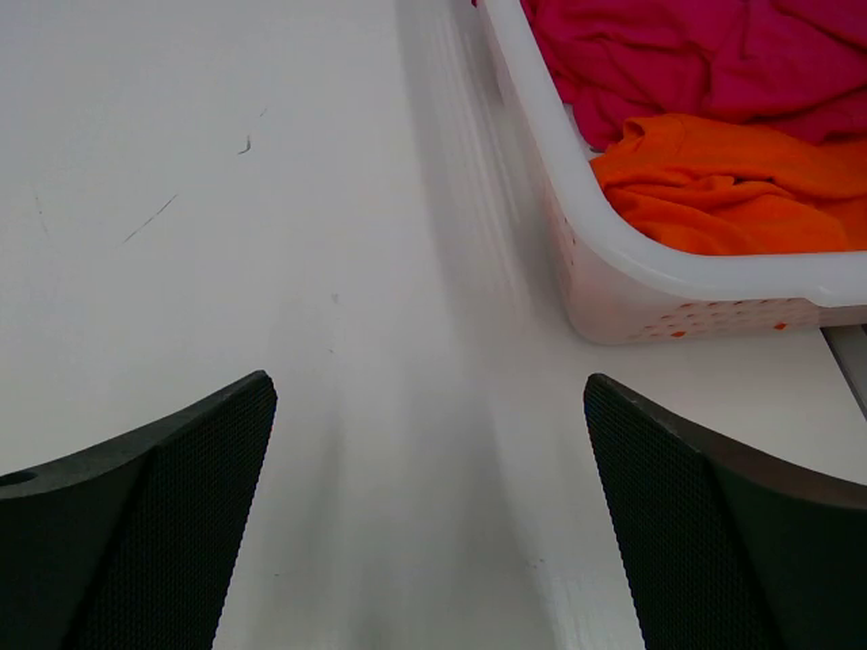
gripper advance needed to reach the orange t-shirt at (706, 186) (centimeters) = 9.4
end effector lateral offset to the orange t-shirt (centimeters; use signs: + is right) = +10.9
